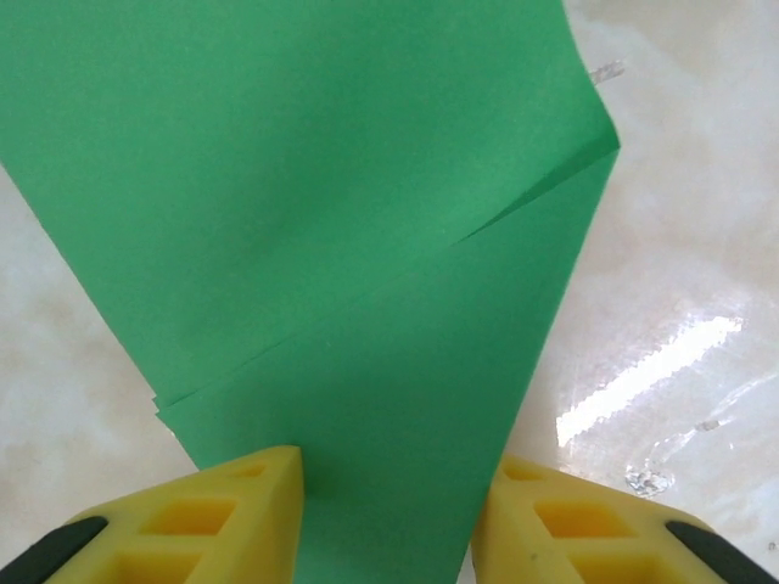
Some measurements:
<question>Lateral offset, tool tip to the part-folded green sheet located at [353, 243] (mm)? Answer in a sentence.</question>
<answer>The left/right gap between the gripper fingers and the part-folded green sheet located at [353, 243] measures 6 mm to the left.</answer>
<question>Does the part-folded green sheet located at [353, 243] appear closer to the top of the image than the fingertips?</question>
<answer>Yes.</answer>
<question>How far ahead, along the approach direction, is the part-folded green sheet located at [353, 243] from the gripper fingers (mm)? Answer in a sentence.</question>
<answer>The fingertips would draw even with the part-folded green sheet located at [353, 243] after a forward move of 17 mm.</answer>
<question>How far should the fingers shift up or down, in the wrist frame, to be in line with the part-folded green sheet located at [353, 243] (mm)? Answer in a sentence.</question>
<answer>In the gripper's frame, the part-folded green sheet located at [353, 243] sits relative to its pointing line, up or down, at 41 mm up.</answer>
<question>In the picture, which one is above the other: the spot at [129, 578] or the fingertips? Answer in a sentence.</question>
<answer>The fingertips appear above the spot at [129, 578] in the picture.</answer>
